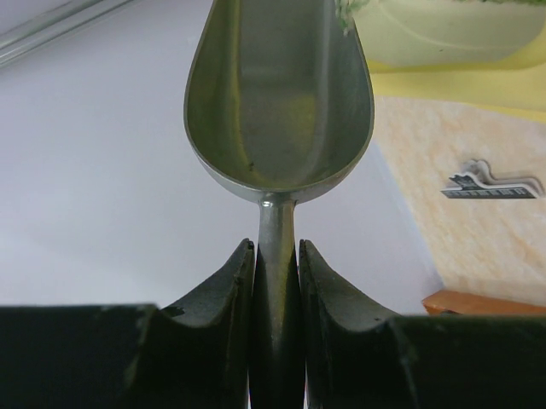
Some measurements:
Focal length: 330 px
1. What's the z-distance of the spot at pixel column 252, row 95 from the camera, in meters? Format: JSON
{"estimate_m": 0.179}
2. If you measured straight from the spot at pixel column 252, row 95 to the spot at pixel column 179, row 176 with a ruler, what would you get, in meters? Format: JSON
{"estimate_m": 0.460}
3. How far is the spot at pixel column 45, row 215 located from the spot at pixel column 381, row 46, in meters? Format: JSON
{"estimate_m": 0.608}
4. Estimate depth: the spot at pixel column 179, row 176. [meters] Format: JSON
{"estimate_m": 0.608}
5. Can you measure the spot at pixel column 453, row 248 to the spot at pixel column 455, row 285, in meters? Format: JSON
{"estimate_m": 0.102}
